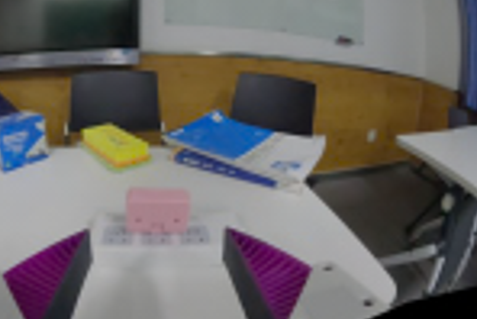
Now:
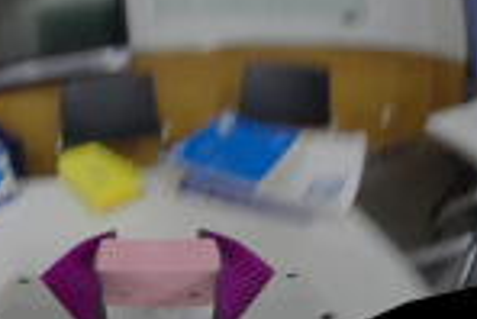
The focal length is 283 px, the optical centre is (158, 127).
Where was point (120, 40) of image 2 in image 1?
[129, 41]
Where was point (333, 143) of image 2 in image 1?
[303, 138]
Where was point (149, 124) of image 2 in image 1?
[151, 117]
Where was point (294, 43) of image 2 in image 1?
[289, 57]
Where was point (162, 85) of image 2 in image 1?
[164, 83]
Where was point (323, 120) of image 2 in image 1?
[307, 131]
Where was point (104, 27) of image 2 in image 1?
[112, 27]
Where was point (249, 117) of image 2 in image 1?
[240, 120]
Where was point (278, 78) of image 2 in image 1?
[269, 88]
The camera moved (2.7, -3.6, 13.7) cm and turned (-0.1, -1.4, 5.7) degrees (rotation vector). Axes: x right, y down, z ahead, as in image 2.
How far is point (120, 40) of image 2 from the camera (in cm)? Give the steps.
Match in image 1: (129, 41)
Lens distortion: small
Without the rotation = (129, 41) rotated by (0.1, 1.4, -5.7) degrees = (128, 44)
Parallax in x = 128 − 120 = 8 px, too small to triangulate
Estimated depth ≈ 127.2 cm
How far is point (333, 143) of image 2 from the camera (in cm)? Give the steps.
Match in image 1: (303, 138)
Lens distortion: too large to triangulate
Estimated depth ≈ 44.3 cm
